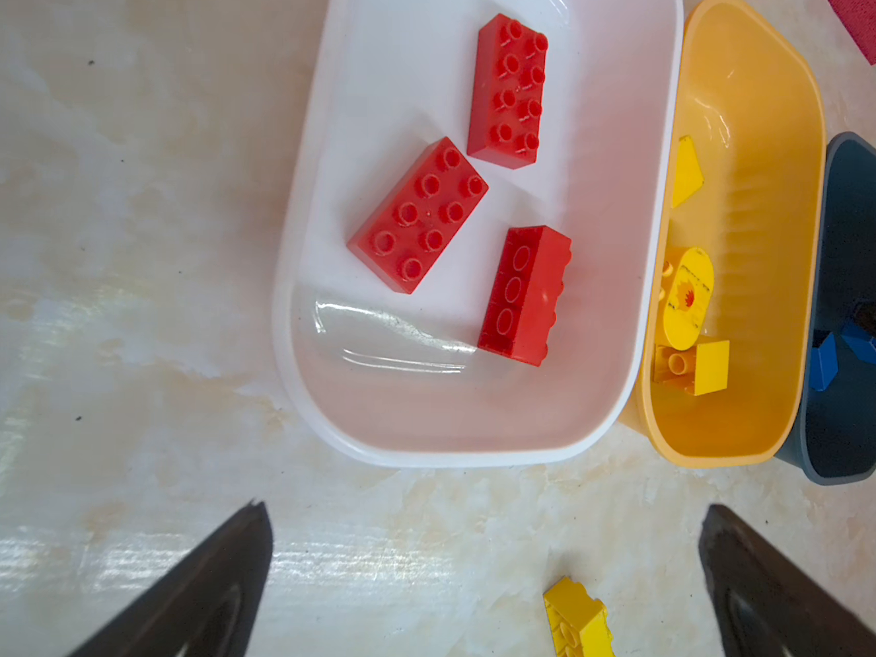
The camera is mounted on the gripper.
Operator: From the camera's view, does putting your hand on the left side of the red lego at [535, 249] and pushing move the red lego at [535, 249] toward the blue lego at [852, 332]?
Robot: yes
Operator: If the photo were cut vertically halfway between the blue lego at [852, 332] and the long red studded plastic brick at [421, 216], would the long red studded plastic brick at [421, 216] be on the left or right piece?
Robot: left
Operator: Making a collage where they overlap and the real depth order is kept, which of the blue lego at [852, 332] or the long red studded plastic brick at [421, 216] goes behind?
Robot: the blue lego
Operator: Would it be accurate to say the blue lego at [852, 332] is farther from the camera than the red lego at [535, 249]?
Robot: yes
Operator: If the photo is revealed on screen with a downward wipe, which of the long red studded plastic brick at [421, 216] or the blue lego at [852, 332] shows up first?
Robot: the long red studded plastic brick
